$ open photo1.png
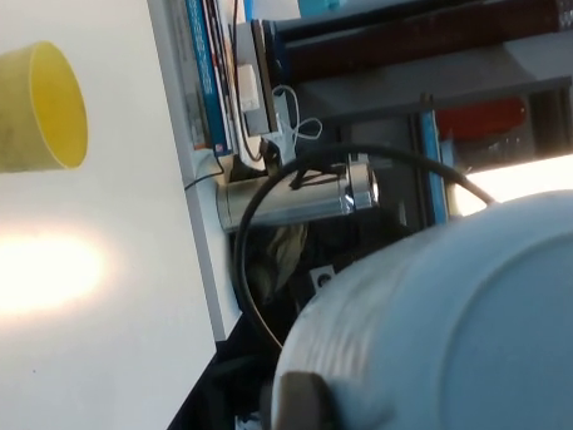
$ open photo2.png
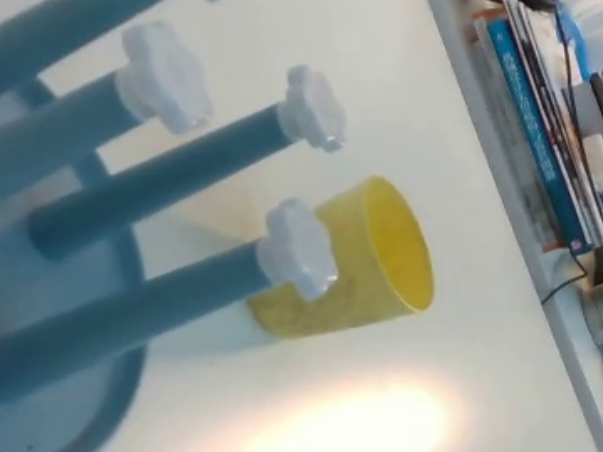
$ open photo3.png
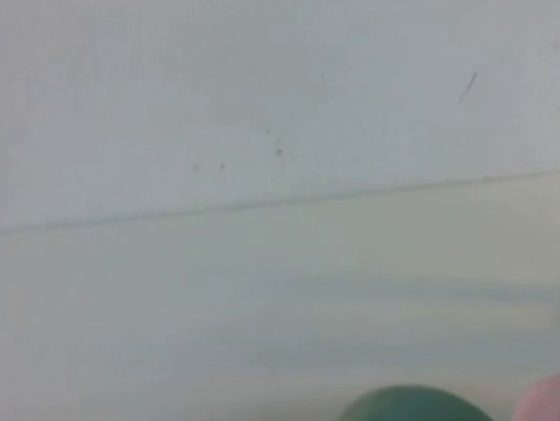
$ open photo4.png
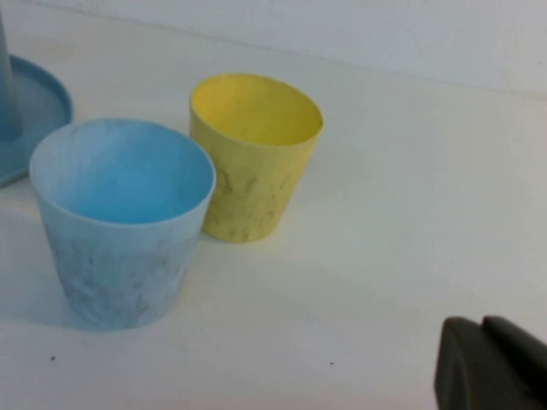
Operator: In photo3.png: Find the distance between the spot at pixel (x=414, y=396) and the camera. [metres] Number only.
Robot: 0.33
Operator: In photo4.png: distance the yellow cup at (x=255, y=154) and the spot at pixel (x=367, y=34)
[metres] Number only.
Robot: 0.35
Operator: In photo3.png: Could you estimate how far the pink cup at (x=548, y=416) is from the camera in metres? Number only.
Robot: 0.34
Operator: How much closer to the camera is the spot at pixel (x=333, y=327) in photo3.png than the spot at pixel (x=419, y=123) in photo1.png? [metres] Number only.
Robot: 2.52
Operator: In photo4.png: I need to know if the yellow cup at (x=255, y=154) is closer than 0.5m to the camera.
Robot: yes
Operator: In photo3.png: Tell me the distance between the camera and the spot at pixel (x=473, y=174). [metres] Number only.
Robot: 0.61
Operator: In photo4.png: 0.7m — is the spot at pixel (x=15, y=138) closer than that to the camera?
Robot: yes
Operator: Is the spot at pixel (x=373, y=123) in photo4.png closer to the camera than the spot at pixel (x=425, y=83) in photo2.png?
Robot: yes
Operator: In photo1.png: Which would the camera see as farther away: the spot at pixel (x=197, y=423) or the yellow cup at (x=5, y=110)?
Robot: spot at pixel (x=197, y=423)
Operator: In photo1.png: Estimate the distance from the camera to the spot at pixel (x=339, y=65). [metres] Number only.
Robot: 3.10
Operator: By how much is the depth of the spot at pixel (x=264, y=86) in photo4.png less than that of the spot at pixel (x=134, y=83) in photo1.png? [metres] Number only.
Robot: 0.59
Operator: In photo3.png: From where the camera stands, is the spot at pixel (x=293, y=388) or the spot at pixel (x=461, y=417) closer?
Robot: spot at pixel (x=461, y=417)
